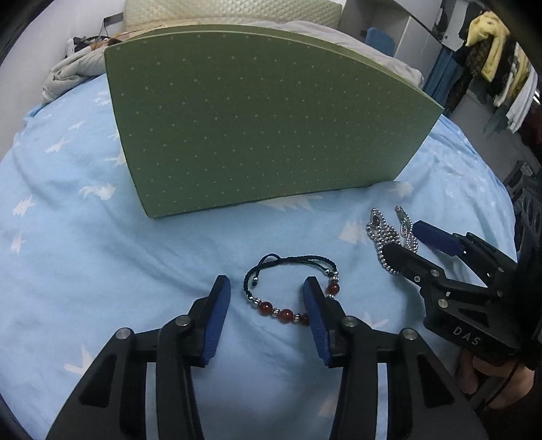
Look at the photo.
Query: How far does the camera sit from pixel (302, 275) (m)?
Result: Roughly 0.123 metres
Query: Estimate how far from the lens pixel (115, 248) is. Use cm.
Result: Roughly 10.9 centimetres
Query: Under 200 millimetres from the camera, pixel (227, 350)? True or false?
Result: True
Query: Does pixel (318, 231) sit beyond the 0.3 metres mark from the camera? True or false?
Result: False
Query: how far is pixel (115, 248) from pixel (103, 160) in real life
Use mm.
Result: Roughly 109 millimetres
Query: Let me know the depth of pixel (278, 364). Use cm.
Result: Roughly 9.2 centimetres
